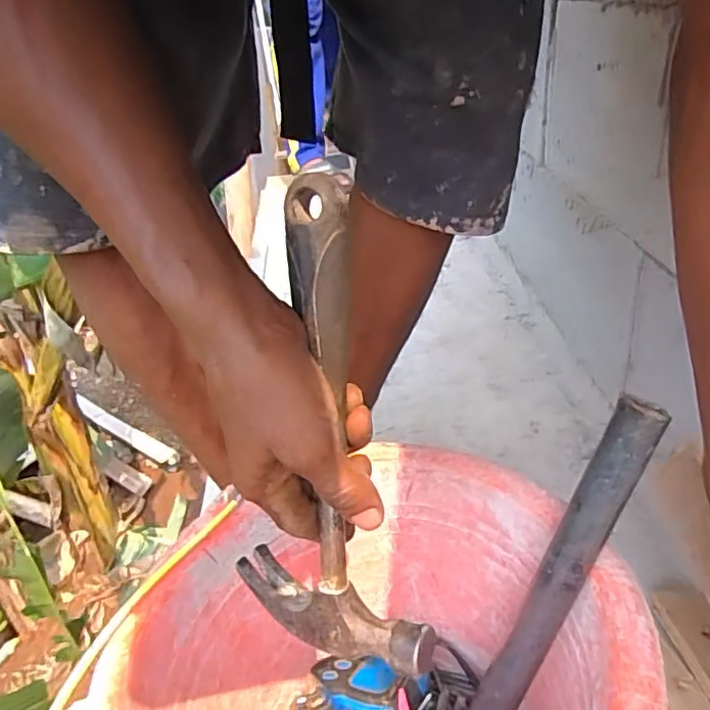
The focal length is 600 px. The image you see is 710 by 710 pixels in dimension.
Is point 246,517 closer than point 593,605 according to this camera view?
No

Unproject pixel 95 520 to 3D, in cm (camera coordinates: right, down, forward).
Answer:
(-113.1, 72.2, 263.9)

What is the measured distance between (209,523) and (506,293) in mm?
728

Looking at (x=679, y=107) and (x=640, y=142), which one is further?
(x=640, y=142)

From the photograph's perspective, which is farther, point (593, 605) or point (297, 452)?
point (593, 605)

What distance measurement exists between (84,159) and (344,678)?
387 mm

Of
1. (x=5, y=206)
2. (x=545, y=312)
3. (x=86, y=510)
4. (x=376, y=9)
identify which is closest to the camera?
(x=5, y=206)

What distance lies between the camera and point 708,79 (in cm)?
23.7

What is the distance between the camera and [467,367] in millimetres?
874

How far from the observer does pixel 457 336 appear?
949mm

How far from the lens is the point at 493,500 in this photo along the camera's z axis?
0.40 meters

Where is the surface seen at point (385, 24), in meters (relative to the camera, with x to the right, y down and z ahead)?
(0.018, -0.199, 0.361)

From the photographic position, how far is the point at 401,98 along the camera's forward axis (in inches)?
14.60

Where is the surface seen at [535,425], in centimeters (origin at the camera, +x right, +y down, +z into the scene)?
(21.9, 8.5, 72.9)

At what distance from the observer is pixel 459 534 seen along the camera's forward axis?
1.439 feet

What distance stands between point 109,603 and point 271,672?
2.45m

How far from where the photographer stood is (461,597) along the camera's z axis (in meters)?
0.46

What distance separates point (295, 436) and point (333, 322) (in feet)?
0.22

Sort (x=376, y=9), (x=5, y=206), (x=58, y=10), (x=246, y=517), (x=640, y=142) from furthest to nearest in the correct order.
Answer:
(x=640, y=142) > (x=246, y=517) > (x=376, y=9) > (x=5, y=206) > (x=58, y=10)

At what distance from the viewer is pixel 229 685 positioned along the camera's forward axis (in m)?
0.41

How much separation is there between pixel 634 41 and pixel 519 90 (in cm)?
26.4

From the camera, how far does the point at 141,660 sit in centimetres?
34.3

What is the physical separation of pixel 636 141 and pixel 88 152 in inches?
19.52
